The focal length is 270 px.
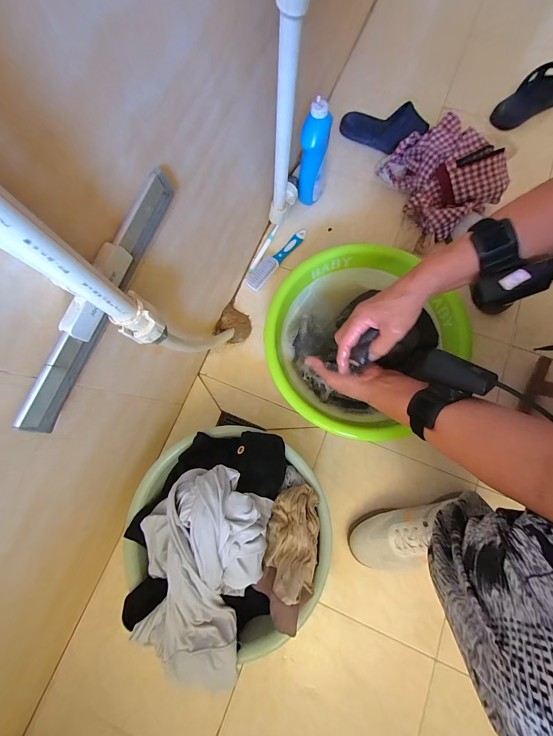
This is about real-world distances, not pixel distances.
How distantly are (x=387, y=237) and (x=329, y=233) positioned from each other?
0.453ft

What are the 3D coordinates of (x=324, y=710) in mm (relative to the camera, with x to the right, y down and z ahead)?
(83, 579, 455)

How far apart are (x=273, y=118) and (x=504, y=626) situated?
696 mm

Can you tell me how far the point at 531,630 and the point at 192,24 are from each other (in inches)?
22.00

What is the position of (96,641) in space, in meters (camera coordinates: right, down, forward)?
(-0.311, 0.475, 0.481)

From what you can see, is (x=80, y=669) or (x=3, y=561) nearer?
(x=3, y=561)

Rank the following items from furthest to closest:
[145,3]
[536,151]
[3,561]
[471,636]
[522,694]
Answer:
[536,151]
[3,561]
[145,3]
[471,636]
[522,694]

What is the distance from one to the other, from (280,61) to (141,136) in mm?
218

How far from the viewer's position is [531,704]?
130 millimetres

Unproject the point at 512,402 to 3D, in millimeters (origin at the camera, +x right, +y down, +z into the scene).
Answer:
(497, 72, 542)

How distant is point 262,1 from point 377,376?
20.11 inches

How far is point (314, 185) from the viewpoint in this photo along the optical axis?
1.976 feet

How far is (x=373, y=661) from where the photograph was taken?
18.15 inches

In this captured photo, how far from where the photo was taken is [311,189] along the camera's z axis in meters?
0.610

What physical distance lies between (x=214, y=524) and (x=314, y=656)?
1.278 ft

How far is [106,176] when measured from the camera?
0.248m

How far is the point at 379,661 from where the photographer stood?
0.460 m

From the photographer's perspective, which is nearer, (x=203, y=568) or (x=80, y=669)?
(x=203, y=568)

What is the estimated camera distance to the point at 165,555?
385 millimetres

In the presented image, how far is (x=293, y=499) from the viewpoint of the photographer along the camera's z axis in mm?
391

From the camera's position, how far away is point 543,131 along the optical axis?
648mm

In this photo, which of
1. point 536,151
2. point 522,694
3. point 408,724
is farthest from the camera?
point 536,151
